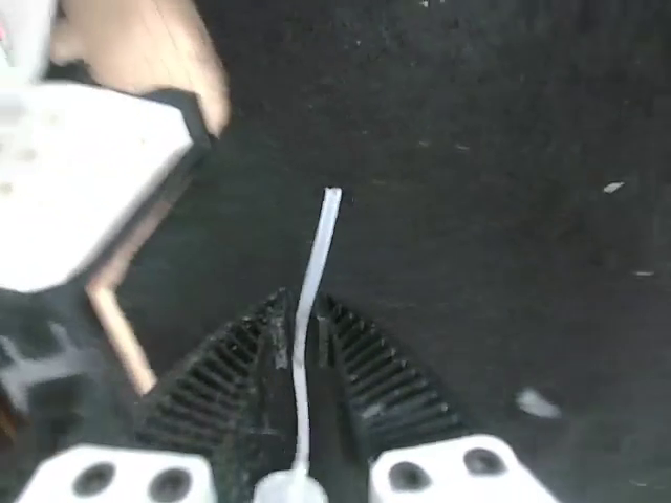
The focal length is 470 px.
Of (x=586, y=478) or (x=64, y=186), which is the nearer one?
(x=64, y=186)

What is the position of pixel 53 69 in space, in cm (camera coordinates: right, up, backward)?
(-6.7, 4.3, -11.7)

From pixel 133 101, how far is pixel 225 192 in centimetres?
3.1

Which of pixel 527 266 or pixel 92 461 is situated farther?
pixel 527 266

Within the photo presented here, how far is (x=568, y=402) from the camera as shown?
0.473ft

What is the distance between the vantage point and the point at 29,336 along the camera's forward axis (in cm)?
14.0

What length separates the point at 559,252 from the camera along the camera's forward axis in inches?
5.06

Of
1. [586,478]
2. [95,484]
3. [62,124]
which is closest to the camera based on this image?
[95,484]

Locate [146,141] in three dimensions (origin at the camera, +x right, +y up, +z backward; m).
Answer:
(-0.044, 0.025, -0.115)

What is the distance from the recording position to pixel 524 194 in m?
0.12

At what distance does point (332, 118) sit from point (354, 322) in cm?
5.2

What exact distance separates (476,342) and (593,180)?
5.4 cm

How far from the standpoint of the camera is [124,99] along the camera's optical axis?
11.1 cm

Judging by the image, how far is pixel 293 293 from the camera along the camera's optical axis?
0.14 metres

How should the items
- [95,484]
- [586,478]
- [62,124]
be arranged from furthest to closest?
[586,478], [62,124], [95,484]

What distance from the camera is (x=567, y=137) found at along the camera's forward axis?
0.388ft

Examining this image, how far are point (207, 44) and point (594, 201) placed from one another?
10.5cm

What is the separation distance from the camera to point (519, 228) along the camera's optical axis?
12.7 cm

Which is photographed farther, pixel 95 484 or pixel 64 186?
pixel 64 186

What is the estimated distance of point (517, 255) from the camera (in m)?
0.13

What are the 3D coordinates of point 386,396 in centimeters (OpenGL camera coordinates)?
(1.1, -3.1, -9.6)

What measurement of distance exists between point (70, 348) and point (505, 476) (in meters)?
0.12

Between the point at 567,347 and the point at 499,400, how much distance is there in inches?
1.01
